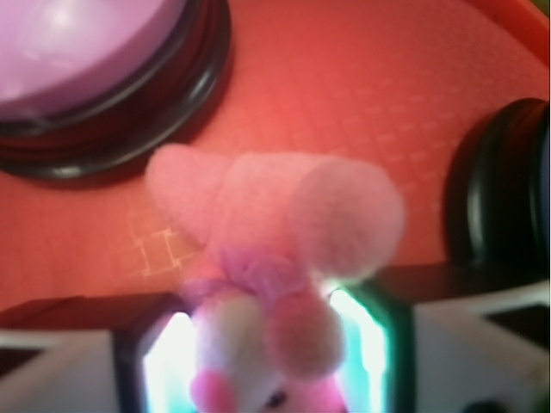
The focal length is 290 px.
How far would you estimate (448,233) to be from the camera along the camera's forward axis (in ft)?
0.271

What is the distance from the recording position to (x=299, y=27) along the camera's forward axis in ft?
0.305

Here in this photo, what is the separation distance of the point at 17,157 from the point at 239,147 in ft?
0.197

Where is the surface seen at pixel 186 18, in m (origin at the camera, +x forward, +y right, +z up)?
(0.065, -0.018, 0.046)

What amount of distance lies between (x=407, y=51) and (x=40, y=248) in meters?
0.133

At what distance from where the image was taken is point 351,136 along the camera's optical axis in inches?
3.45

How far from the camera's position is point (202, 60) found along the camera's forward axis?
0.249ft

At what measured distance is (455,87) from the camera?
95mm

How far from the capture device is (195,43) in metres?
0.071

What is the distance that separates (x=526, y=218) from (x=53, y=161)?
118 mm

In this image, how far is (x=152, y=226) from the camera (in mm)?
78

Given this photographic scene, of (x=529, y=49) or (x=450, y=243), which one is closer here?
(x=450, y=243)

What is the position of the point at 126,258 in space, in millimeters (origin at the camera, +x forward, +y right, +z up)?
(76, -37, -13)

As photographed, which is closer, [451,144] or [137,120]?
[137,120]

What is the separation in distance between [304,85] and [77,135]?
66 millimetres

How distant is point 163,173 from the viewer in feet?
0.239

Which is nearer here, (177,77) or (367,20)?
(177,77)
